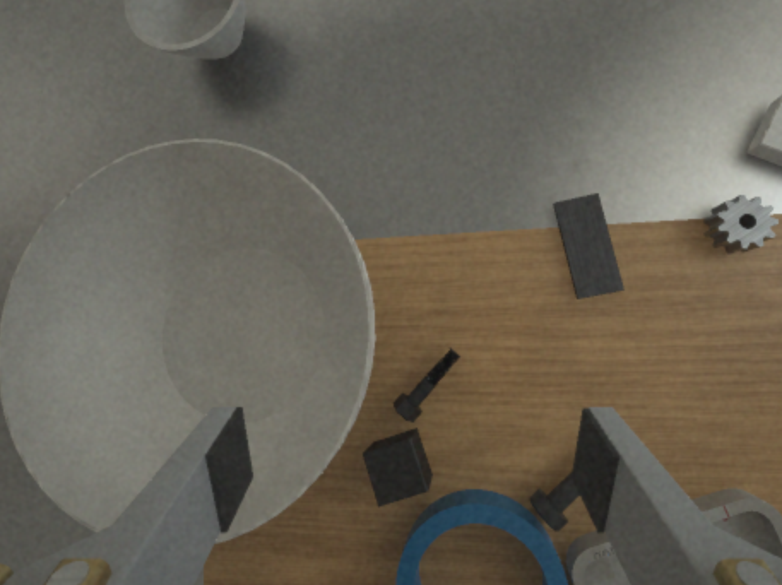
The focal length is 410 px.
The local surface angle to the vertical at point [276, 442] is 50 deg.
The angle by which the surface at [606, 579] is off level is 0 deg.
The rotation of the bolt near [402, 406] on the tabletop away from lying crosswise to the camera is 48 deg.
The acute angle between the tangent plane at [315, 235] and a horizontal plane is 47 deg.
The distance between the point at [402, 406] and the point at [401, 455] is 0.03 m.
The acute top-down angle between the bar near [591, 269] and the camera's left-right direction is 80 deg.
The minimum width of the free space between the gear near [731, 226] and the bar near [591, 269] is 0.06 m.
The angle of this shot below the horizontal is 78 deg.
